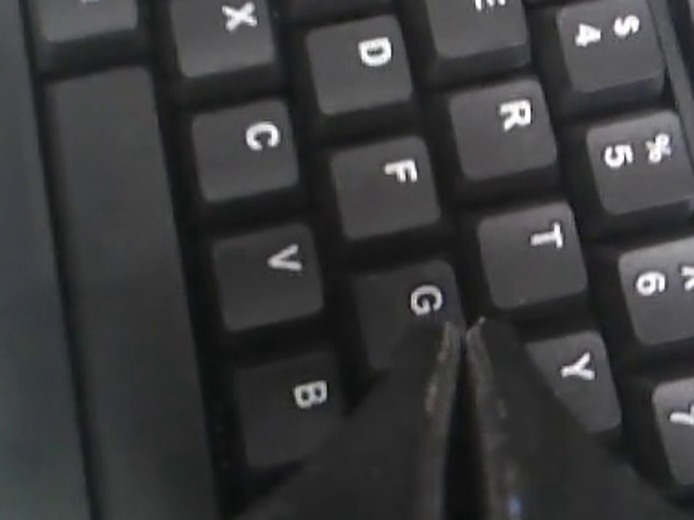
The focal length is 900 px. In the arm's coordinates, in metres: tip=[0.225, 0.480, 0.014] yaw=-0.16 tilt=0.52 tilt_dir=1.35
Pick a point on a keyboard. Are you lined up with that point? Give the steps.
Keyboard: pixel (311, 67)
Where the gripper would land: (460, 431)
Gap right in the image ≈ -0.024 m
Gap up in the image ≈ 0.052 m
Image right, in the arm's axes = (cos(yaw), sin(yaw)) = (cos(-0.16), sin(-0.16)) = (0.987, -0.159)
Image up, in the arm's axes = (-sin(yaw), cos(yaw)) = (0.159, 0.987)
Move = gap right × image right + gap up × image up = -0.024 × (0.987, -0.159) + 0.052 × (0.159, 0.987) = (-0.015, 0.055) m
New position = tip + move = (0.225, 0.480) + (-0.015, 0.055) = (0.210, 0.535) m
Distance to move = √((-0.015)² + 0.055²) = 0.057 m
Lined up (within 0.02 m)? 0.057 ≥ 0.02, so no
